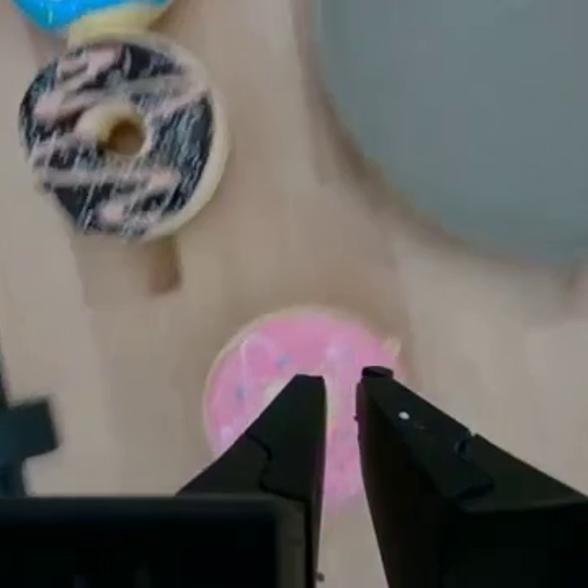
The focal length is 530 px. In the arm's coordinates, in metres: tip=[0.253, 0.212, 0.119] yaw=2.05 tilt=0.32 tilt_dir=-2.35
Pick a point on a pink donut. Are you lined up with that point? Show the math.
Pink donut: pixel (309, 342)
Going straight down, the gripper lands at: (343, 328)
Error right in the image ≈ -0.013 m
Error up in the image ≈ -0.006 m
Image right, in the arm's axes = (cos(yaw), sin(yaw)) = (cos(2.05), sin(2.05)) = (-0.461, 0.887)
Image up, in the arm's axes = (-sin(yaw), cos(yaw)) = (-0.887, -0.461)
Move = error right * image right + error up * image up = -0.013 * (-0.461, 0.887) + (-0.006) * (-0.887, -0.461) = (0.011, -0.009) m
New position = tip + move = (0.253, 0.212) + (0.011, -0.009) = (0.264, 0.203) m
Length of the move = sqrt(0.011^2 + (-0.009)^2) = 0.014 m
Lined up (within 0.02 m)? 0.014 < 0.02, so yes
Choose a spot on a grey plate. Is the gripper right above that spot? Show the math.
Grey plate: pixel (574, 124)
Going straight down, the gripper lands at: (343, 328)
Error right in the image ≈ 0.093 m
Error up in the image ≈ 0.081 m
Image right, in the arm's axes = (cos(yaw), sin(yaw)) = (cos(2.05), sin(2.05)) = (-0.461, 0.887)
Image up, in the arm's axes = (-sin(yaw), cos(yaw)) = (-0.887, -0.461)
Move = error right * image right + error up * image up = 0.093 * (-0.461, 0.887) + 0.081 * (-0.887, -0.461) = (-0.115, 0.045) m
New position = tip + move = (0.253, 0.212) + (-0.115, 0.045) = (0.138, 0.257) m
Length of the move = sqrt((-0.115)^2 + 0.045^2) = 0.123 m
Lined up (within 0.02 m)? 0.123 >= 0.02, so no
